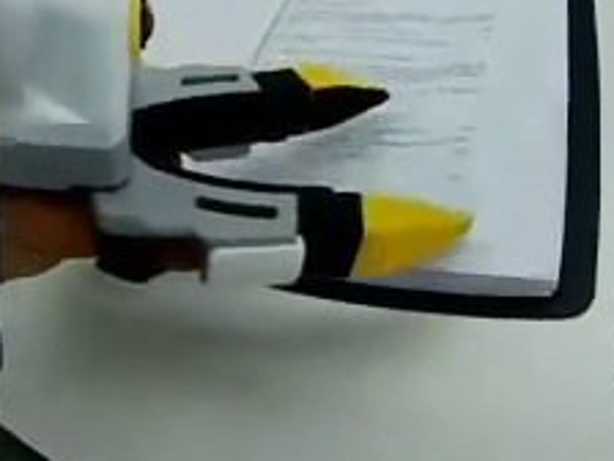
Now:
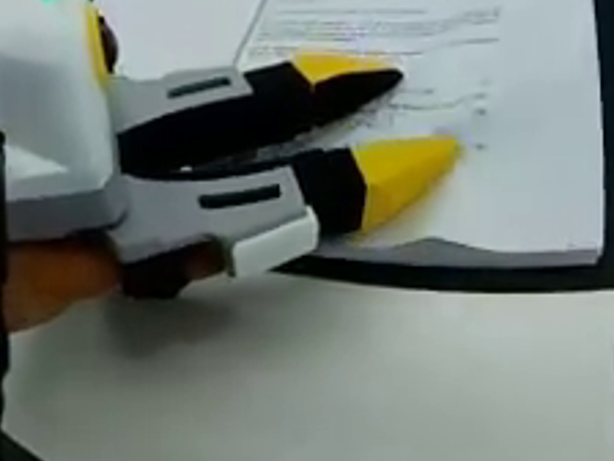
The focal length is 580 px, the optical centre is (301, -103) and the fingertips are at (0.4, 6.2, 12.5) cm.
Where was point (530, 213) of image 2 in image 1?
[501, 243]
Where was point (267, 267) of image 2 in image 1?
[259, 284]
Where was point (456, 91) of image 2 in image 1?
[440, 133]
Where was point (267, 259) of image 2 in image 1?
[255, 275]
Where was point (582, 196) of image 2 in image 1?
[546, 234]
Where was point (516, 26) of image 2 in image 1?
[498, 80]
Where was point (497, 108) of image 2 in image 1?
[477, 151]
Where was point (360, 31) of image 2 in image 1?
[352, 72]
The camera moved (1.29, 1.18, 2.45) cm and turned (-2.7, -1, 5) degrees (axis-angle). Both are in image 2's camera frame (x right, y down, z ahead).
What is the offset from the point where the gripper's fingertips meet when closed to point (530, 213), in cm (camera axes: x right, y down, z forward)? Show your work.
In image 1: (501, 243)
Lens distortion: too large to triangulate
Estimated depth ≈ 16.6 cm
Right of the camera ≈ 7.8 cm
Down from the camera ≈ 10.8 cm
From the fingertips = (right, down, depth) - fingertips = (7.8, 10.8, 16.6) - (0.4, 6.2, 12.5) = (7.4, 4.6, 4.1) cm
Is that point where the fingertips would close? no
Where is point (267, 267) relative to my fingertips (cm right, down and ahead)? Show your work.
In image 1: (259, 284)
Lens distortion: too large to triangulate
Estimated depth ≈ 15.7 cm
Right of the camera ≈ -1.1 cm
Down from the camera ≈ 11.8 cm
From the fingertips = (right, down, depth) - fingertips = (-1.1, 11.8, 15.7) - (0.4, 6.2, 12.5) = (-1.5, 5.6, 3.2) cm
Is that point where the fingertips would close? no
